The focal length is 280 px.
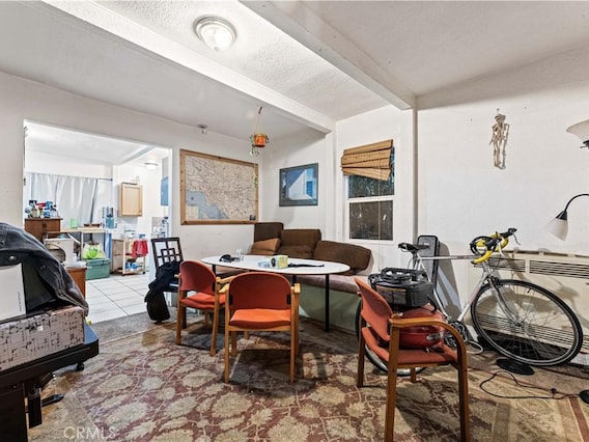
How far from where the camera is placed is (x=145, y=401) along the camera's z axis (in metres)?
1.81

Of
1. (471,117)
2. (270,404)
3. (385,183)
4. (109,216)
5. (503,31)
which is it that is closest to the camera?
(270,404)

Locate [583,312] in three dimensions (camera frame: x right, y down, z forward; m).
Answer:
(2.26, 0.72, 2.20)

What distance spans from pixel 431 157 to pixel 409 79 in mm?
878

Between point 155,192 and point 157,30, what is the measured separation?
5.78 meters

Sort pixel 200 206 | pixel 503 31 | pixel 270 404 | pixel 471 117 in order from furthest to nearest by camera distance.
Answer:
1. pixel 200 206
2. pixel 471 117
3. pixel 503 31
4. pixel 270 404

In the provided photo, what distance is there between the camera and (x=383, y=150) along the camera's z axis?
140 inches

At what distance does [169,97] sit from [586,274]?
14.0 ft

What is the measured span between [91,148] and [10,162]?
3111 millimetres

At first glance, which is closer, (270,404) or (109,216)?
(270,404)

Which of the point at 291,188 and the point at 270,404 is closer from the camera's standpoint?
the point at 270,404

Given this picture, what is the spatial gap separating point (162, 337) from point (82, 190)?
5.56 meters

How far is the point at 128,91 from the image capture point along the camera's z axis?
3.04 metres

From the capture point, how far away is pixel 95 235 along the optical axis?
21.2 ft

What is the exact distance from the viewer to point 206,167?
14.3ft

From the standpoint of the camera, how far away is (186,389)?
1935mm

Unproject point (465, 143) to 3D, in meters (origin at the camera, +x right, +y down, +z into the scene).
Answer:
(1.79, -0.81, 2.93)

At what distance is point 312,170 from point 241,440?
3.61 meters

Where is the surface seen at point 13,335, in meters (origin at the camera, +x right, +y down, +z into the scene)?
(-0.90, 0.37, 0.86)

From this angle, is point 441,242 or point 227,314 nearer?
point 227,314

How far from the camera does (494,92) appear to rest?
2754 millimetres

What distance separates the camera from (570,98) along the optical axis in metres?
2.39

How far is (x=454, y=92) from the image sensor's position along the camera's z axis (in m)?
3.00
